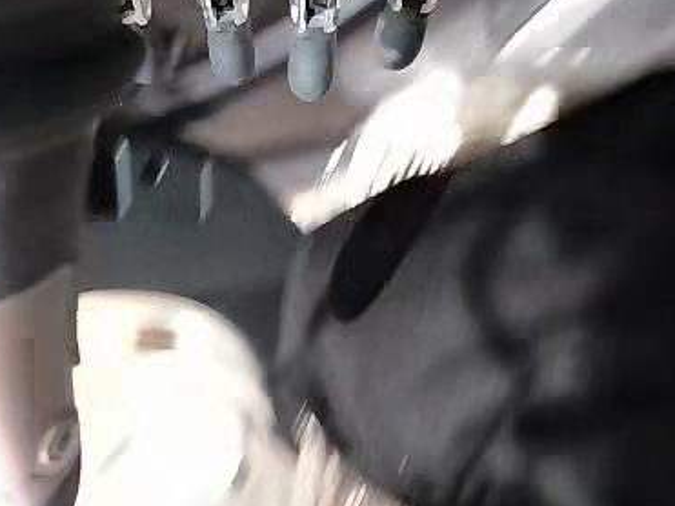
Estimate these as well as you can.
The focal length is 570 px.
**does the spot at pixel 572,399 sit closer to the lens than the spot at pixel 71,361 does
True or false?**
false

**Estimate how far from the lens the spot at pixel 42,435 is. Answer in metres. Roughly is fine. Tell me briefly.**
0.09 m from the camera.

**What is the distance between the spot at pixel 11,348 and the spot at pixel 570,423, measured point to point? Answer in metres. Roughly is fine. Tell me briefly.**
Around 0.11 m, point to point.

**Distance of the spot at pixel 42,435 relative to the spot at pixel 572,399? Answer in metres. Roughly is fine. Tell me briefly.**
0.11 m

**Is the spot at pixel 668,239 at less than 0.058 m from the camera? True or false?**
false

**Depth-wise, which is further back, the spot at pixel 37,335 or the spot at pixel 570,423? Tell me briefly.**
The spot at pixel 570,423, by depth.

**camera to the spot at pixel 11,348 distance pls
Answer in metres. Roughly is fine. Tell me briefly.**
Its depth is about 0.08 m.

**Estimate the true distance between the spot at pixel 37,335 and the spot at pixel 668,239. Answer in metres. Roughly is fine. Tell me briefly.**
Around 0.13 m.

